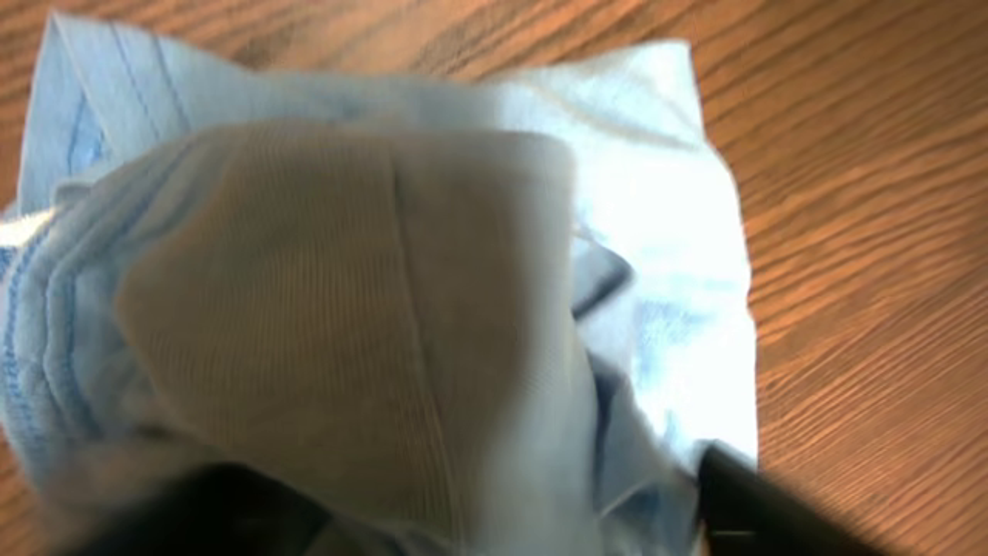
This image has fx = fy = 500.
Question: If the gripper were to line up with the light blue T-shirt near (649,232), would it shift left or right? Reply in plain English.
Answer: Right, no doubt.

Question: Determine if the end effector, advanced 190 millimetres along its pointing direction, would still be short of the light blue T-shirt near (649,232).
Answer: no

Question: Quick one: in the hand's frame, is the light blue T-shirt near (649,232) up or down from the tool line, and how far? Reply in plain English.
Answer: 16 millimetres up in the tool frame.

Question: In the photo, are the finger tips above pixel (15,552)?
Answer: Yes.

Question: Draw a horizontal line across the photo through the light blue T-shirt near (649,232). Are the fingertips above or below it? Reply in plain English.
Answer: In the photo, the fingertips are below the light blue T-shirt near (649,232).

